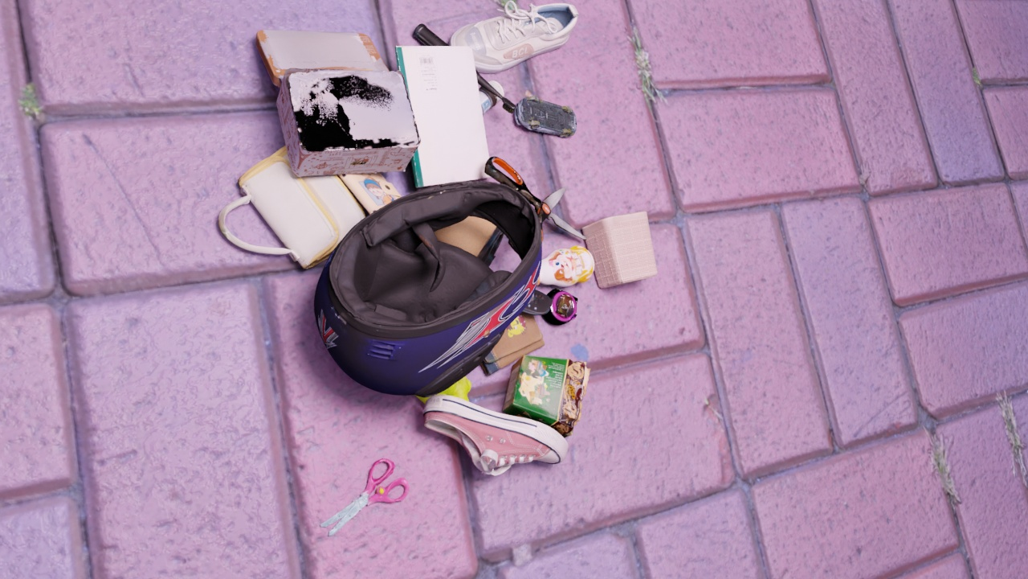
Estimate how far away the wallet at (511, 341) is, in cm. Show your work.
Opposite edges: (482, 366), (542, 333)
True span across the view ≈ 10.7 cm
Span in the image = √((542 − 482)² + (366 − 333)²) = 68 px
Focal length ≈ 740 px
Depth = focal length × true span ÷ span in the image = 740 × 10.7 ÷ 68 = 116.4 cm
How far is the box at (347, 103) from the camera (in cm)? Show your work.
Opposite edges: (258, 32), (404, 168)
True span across the view ≈ 29.0 cm
Span in the image = √((404 − 258)² + (168 − 32)²) = 200 px
Depth = focal length × true span ÷ span in the image = 740 × 29.0 ÷ 200 = 107.3 cm
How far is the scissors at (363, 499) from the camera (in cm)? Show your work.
Opposite edges: (395, 466), (327, 534)
True span across the view ≈ 13.5 cm
Span in the image = √((395 − 327)² + (534 − 466)²) = 96 px
Depth = focal length × true span ÷ span in the image = 740 × 13.5 ÷ 96 = 104.1 cm
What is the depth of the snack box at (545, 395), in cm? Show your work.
Opposite edges: (507, 386), (582, 404)
True span across the view ≈ 11.9 cm
Span in the image = √((582 − 507)² + (404 − 386)²) = 77 px
Depth = focal length × true span ÷ span in the image = 740 × 11.9 ÷ 77 = 114.4 cm
